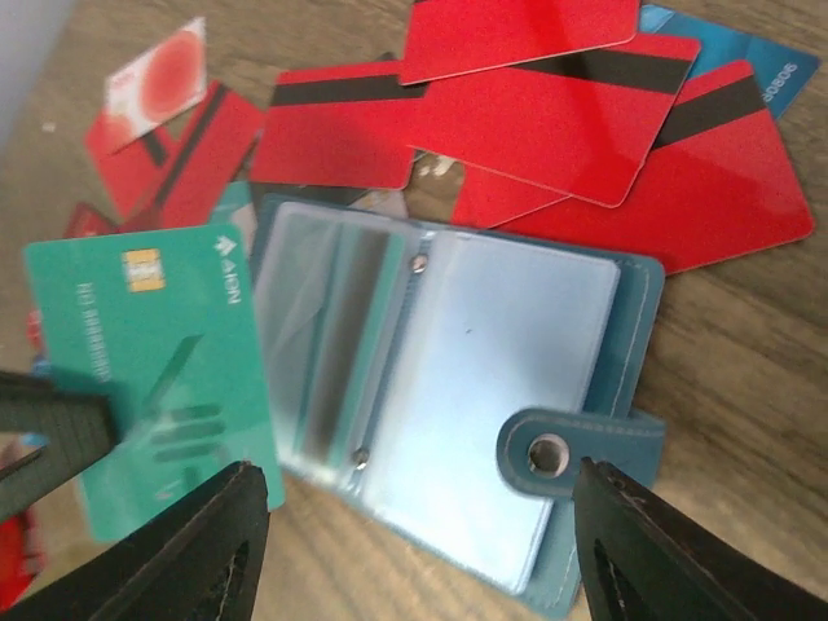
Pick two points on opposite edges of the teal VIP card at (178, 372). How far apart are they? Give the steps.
True span ≈ 4.9 cm
Edges: (75, 391), (261, 358)
Apparent span = √((261 − 75)² + (391 − 358)²) = 189 px
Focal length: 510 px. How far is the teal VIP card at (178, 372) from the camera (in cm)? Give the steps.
Depth = focal length × true span ÷ apparent span = 510 × 4.9 ÷ 189 = 13.2 cm
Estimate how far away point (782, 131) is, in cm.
13.4
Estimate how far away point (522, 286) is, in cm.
15.1
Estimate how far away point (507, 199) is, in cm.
16.6
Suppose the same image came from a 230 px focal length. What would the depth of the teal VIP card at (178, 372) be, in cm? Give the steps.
Depth = focal length × true span ÷ apparent span = 230 × 4.9 ÷ 189 = 6.0 cm
